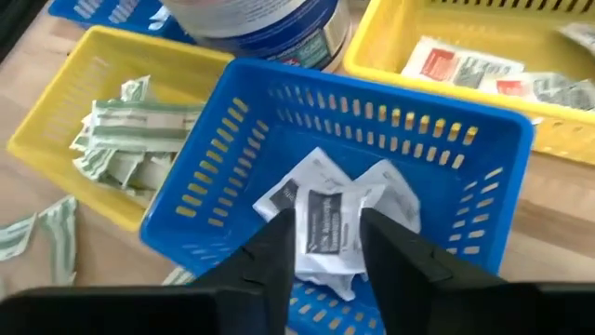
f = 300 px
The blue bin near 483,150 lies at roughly 140 mm from the camera.
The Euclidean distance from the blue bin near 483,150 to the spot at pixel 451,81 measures 63 mm.
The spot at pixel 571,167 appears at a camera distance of 156 mm.
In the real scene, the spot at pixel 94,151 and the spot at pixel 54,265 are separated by 102 mm, point to point.
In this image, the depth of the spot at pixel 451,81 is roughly 184 mm.
